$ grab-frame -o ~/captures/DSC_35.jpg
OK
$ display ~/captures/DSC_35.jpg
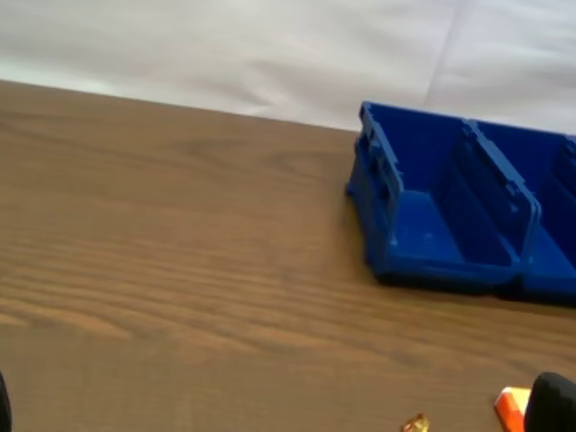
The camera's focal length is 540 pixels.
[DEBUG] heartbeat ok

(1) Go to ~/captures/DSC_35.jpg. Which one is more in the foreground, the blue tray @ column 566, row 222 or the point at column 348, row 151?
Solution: the blue tray @ column 566, row 222
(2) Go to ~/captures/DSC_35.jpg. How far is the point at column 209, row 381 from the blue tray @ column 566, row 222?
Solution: 33.6cm
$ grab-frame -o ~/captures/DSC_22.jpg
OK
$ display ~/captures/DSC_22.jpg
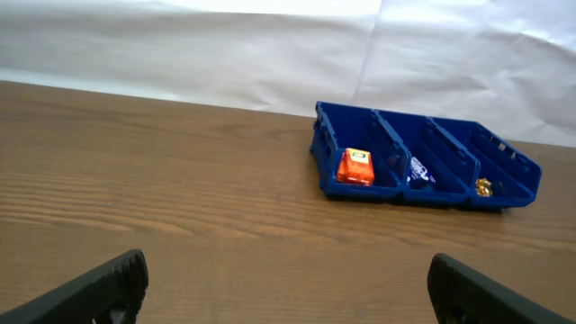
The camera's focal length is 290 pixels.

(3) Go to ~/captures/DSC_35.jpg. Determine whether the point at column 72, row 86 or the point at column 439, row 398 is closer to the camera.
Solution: the point at column 439, row 398
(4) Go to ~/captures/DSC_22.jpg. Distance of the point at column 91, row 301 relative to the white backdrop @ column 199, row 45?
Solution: 51.9cm
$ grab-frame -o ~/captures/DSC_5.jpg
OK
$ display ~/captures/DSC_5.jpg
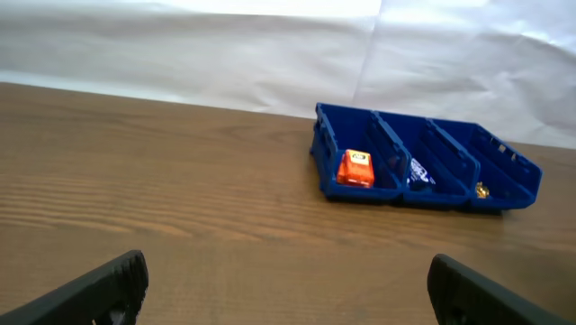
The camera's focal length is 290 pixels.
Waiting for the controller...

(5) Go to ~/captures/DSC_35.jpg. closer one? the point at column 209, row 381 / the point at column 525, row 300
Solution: the point at column 209, row 381
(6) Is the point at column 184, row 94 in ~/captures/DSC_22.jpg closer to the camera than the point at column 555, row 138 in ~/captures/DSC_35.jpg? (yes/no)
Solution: no
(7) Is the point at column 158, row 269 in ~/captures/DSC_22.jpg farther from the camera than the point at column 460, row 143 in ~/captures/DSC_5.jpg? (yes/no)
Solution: no
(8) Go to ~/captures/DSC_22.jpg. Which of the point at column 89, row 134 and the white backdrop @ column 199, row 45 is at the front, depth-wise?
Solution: the point at column 89, row 134
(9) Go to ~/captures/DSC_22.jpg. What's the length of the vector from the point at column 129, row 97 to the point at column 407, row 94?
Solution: 55.2cm
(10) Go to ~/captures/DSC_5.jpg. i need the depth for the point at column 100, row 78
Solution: 55.0cm
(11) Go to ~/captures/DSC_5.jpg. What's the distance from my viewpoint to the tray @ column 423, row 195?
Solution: 38.8cm
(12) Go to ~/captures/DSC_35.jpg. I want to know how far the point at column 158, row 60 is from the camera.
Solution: 55.5cm
